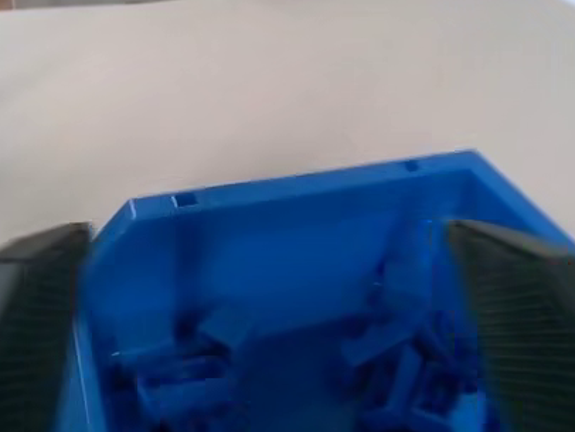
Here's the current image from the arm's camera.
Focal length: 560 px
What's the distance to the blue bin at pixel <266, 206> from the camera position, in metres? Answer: 0.205
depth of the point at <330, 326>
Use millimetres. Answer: 252
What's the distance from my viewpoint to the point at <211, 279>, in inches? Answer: 8.4
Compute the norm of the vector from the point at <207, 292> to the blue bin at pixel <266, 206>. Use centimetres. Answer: 4.2
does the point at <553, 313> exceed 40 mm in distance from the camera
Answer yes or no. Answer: yes
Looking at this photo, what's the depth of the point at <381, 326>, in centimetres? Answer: 24.8
